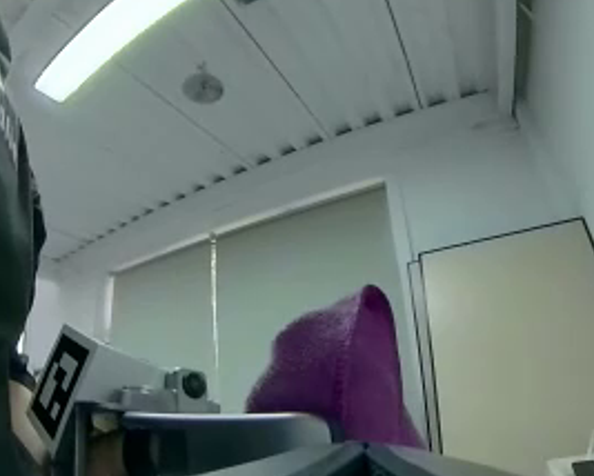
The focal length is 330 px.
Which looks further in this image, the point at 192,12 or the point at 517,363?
the point at 192,12

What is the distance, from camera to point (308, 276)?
2672mm

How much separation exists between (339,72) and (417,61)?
489 mm

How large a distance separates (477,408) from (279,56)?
2147 mm

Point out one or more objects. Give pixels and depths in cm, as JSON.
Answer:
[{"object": "cloth", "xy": [334, 363], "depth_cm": 13.2}]

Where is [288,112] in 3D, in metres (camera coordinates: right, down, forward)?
(-0.080, -0.881, 2.359)

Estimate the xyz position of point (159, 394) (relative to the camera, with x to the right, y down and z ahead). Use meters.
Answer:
(-0.087, 0.092, 0.192)

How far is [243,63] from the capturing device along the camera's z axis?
6.403 ft

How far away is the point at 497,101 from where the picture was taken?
1954 mm

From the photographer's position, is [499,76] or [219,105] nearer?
[499,76]

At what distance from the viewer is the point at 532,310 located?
1.284 meters

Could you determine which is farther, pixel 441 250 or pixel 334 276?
pixel 334 276

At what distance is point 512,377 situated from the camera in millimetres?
1203

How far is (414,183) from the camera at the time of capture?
2283 mm

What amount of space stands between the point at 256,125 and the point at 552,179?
2.014 metres

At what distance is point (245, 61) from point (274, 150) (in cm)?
88.6

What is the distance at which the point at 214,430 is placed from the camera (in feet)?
0.417

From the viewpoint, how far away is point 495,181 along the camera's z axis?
6.492ft
